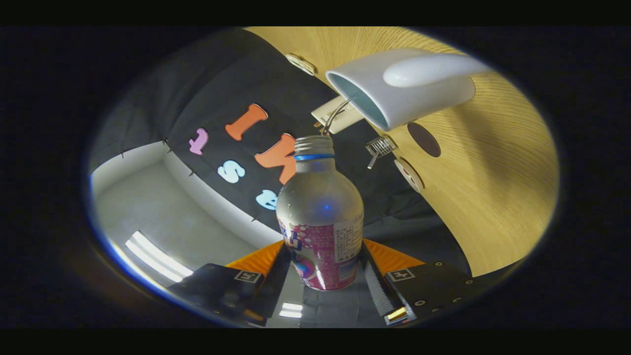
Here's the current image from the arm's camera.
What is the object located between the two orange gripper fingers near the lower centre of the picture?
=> It is a silver bottle with a pink label.
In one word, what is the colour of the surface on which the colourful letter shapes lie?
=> Black
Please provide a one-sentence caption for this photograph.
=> A fisheye view shows a robotic gripper at a silver and pink bottle, with colourful letters on a dark surface and a white object nearby.
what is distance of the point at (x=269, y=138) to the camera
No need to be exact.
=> 89 cm
